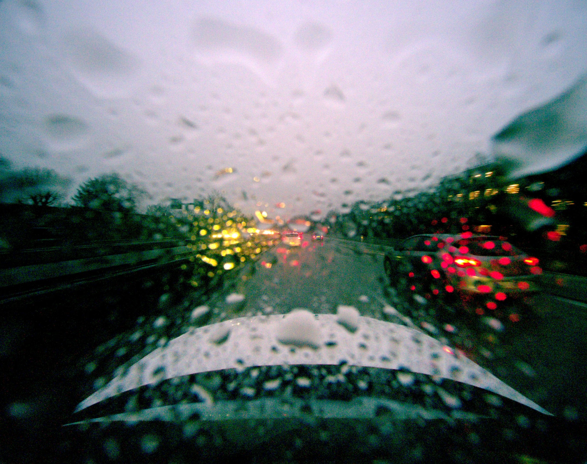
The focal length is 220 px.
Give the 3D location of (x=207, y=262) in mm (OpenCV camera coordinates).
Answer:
(-3661, 1295, 8954)

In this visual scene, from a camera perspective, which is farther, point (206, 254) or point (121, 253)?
point (206, 254)

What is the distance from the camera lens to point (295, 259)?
63.7 feet

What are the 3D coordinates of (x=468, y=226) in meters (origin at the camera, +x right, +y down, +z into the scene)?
(26.60, -0.67, 34.12)

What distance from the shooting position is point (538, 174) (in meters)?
22.5

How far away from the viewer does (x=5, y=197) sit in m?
26.0

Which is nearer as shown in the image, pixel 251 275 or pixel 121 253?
pixel 121 253

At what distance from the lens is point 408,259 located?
237 inches

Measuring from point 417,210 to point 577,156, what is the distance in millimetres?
21638

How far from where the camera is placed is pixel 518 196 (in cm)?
2430

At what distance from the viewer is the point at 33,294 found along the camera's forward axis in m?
2.77

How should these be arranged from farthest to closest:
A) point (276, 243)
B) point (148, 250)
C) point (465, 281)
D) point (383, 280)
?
point (276, 243) → point (383, 280) → point (148, 250) → point (465, 281)

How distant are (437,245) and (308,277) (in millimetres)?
3953

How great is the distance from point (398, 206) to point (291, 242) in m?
35.1

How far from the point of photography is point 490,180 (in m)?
27.7

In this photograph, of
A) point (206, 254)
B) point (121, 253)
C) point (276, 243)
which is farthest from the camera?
point (276, 243)

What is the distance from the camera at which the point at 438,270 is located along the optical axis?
484cm

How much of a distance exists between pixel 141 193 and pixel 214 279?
151 ft

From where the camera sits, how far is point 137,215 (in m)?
40.5

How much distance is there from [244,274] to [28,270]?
554 cm

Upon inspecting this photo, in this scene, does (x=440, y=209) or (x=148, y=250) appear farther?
(x=440, y=209)

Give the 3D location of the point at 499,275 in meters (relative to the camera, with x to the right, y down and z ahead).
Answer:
(3.28, 0.73, 3.57)

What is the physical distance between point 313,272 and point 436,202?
140ft
